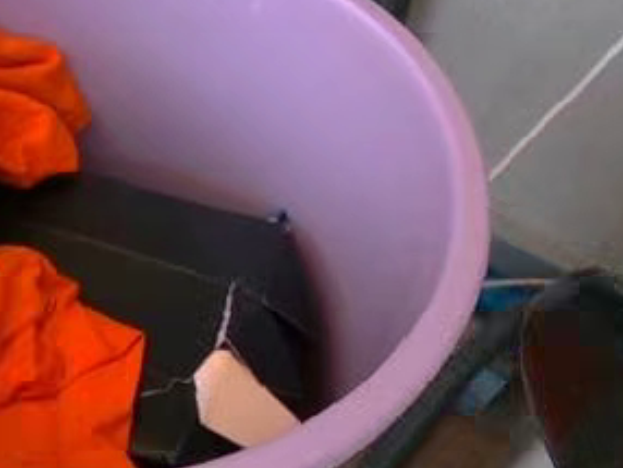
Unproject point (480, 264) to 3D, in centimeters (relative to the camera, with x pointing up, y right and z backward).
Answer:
(-1.1, 5.6, -30.9)

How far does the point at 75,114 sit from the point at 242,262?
0.411 ft

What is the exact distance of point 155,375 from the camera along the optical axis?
0.366 m

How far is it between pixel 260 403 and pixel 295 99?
156 millimetres

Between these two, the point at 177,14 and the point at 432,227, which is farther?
the point at 177,14

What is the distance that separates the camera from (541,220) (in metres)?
1.001

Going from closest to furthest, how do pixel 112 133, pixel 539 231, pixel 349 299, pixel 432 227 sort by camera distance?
pixel 432 227
pixel 349 299
pixel 112 133
pixel 539 231

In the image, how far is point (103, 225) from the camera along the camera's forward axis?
0.427m

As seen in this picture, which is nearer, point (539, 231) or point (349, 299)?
point (349, 299)

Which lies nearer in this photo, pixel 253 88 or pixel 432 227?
pixel 432 227

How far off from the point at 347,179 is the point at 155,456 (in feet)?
0.526

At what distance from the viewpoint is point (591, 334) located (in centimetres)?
9.2

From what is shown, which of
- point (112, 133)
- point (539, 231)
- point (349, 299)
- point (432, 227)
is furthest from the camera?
point (539, 231)

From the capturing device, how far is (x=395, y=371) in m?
0.272

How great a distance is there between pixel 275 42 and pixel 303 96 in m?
0.030

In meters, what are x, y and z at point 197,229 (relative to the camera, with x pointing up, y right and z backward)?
(0.002, -0.060, -0.443)

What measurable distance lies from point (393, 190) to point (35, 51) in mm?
199

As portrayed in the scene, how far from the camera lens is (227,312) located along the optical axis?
1.296 feet

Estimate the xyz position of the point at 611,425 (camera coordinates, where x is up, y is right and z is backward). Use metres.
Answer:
(-0.018, 0.028, -0.087)

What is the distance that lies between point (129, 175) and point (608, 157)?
23.02 inches

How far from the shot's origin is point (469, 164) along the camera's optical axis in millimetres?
339

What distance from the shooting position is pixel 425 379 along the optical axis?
27.6cm

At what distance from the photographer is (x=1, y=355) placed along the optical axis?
1.102ft
